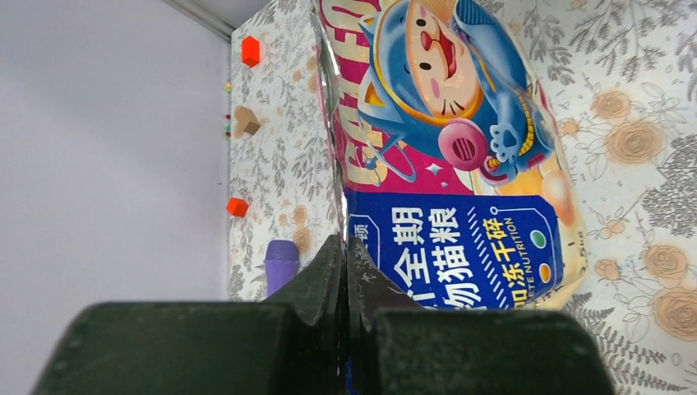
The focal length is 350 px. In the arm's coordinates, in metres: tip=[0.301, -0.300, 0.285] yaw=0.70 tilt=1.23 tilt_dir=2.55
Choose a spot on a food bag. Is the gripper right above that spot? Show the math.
Food bag: pixel (456, 197)
Where the gripper would land: (511, 275)
Offset right in the image ≈ 0.027 m, after correcting for the viewing angle (in raw pixels, the point is left of the landing spot)
Offset up in the image ≈ 0.029 m
Image right, in the arm's axes = (cos(yaw), sin(yaw)) = (cos(0.70), sin(0.70)) = (0.765, 0.644)
Image up, in the arm's axes = (-sin(yaw), cos(yaw)) = (-0.644, 0.765)
Move = offset right · image right + offset up · image up = 0.027 · (0.765, 0.644) + 0.029 · (-0.644, 0.765) = (0.002, 0.040) m
Target = tip + move = (0.301, -0.300) + (0.002, 0.040) = (0.303, -0.260) m
Distance to move = √(0.002² + 0.040²) = 0.040 m
Lined up (within 0.02 m)? 0.040 ≥ 0.02, so no
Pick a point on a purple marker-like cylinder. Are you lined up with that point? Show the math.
Purple marker-like cylinder: pixel (282, 262)
Where the gripper would land: (511, 275)
Offset right in the image ≈ -0.292 m
Offset up in the image ≈ 0.025 m
Image right, in the arm's axes = (cos(yaw), sin(yaw)) = (cos(0.70), sin(0.70)) = (0.765, 0.644)
Image up, in the arm's axes = (-sin(yaw), cos(yaw)) = (-0.644, 0.765)
Move = offset right · image right + offset up · image up = -0.292 · (0.765, 0.644) + 0.025 · (-0.644, 0.765) = (-0.239, -0.169) m
Target = tip + move = (0.301, -0.300) + (-0.239, -0.169) = (0.062, -0.469) m
Distance to move = √((-0.239)² + (-0.169)²) = 0.293 m
Lined up (within 0.02 m)? 0.293 ≥ 0.02, so no
